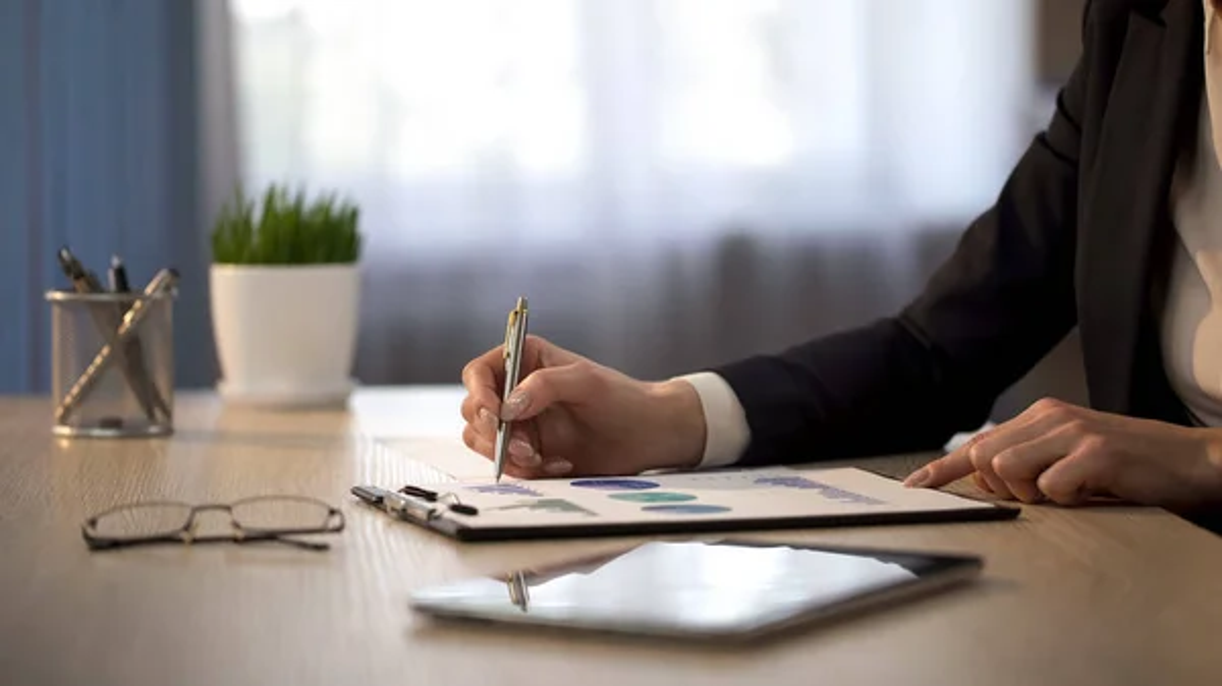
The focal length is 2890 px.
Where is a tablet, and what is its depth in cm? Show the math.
Position in the image: (697, 589)
Opposite edges: (412, 605), (978, 573)
Span in pixels = sqrt((978 - 412)^2 + (605 - 573)^2) = 567 px
True span: about 23.1 cm
Distance from the camera = focal length * true span / span in pixels = 2890 * 23.1 / 567 = 117.7 cm
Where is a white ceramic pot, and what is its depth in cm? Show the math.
Position in the image: (286, 332)
Opposite edges: (210, 292), (351, 367)
Span in pixels = sqrt((351 - 210)^2 + (367 - 292)^2) = 160 px
True span: about 11.7 cm
Distance from the camera = focal length * true span / span in pixels = 2890 * 11.7 / 160 = 211.3 cm
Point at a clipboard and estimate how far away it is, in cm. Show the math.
Position in the image: (677, 503)
Opposite edges: (359, 497), (1019, 509)
Span in pixels = sqrt((1019 - 359)^2 + (509 - 497)^2) = 660 px
True span: about 32.6 cm
Distance from the camera = focal length * true span / span in pixels = 2890 * 32.6 / 660 = 142.7 cm
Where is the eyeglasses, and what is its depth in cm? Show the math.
Position in the image: (241, 522)
Opposite edges: (82, 528), (343, 518)
Span in pixels = sqrt((343 - 82)^2 + (528 - 518)^2) = 261 px
True span: about 12.5 cm
Distance from the camera = focal length * true span / span in pixels = 2890 * 12.5 / 261 = 138.4 cm
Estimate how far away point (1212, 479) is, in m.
1.51
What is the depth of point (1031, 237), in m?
1.89
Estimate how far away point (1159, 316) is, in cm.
179.6
